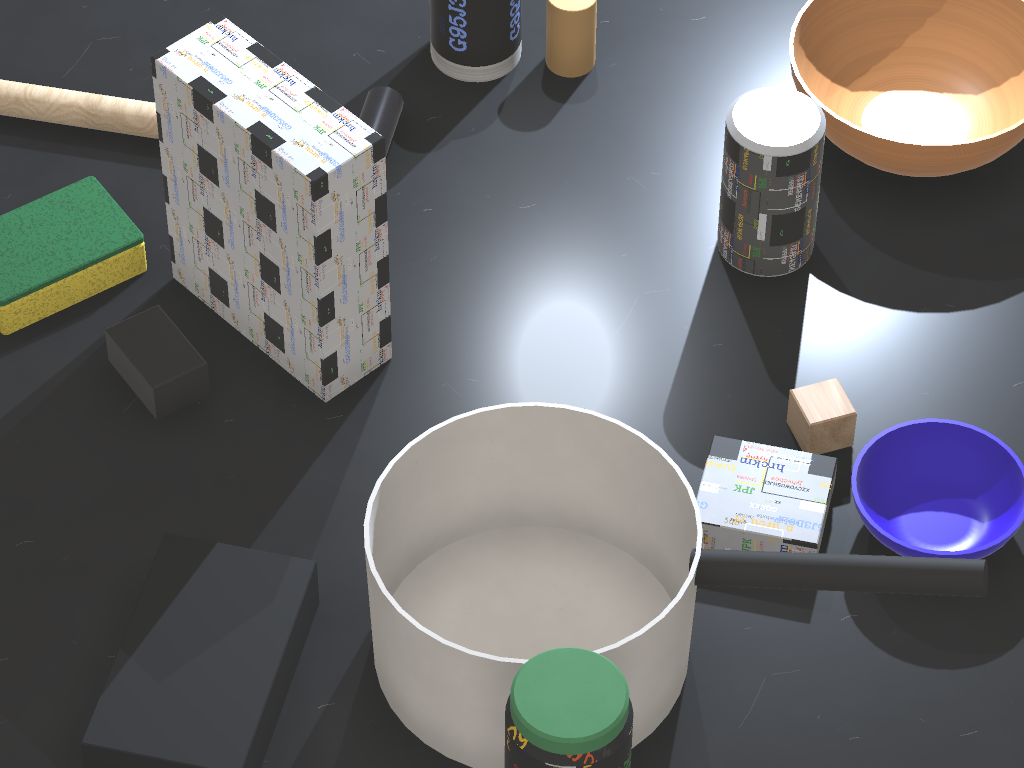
(1) Find the depth of the surface at (624, 510).
A) 205 centimetres
B) 95 centimetres
Solution: A
(2) Is the jar near (568, 713) out past 90 centimetres from the camera?
A) Yes
B) No
Solution: A
(3) Can you tell how far the box near (275, 206) is from the camera?
A) 109 centimetres
B) 394 centimetres
C) 750 centimetres
D) 207 centimetres
Solution: D
(4) In three-dimensional space, how far apart are the jar near (568, 713) and the box near (275, 206)?
A) 112 centimetres
B) 42 centimetres
C) 69 centimetres
D) 182 centimetres
Solution: B
(5) If I'm looking through this camera, how far away is the bowl near (939, 489)?
A) 2007 centimetres
B) 211 centimetres
C) 447 centimetres
D) 947 centimetres
Solution: B
(6) Which has more distance from the camera: the surface at (565, 489) or the surface at (307, 69)?
A) the surface at (565, 489)
B) the surface at (307, 69)
Solution: B
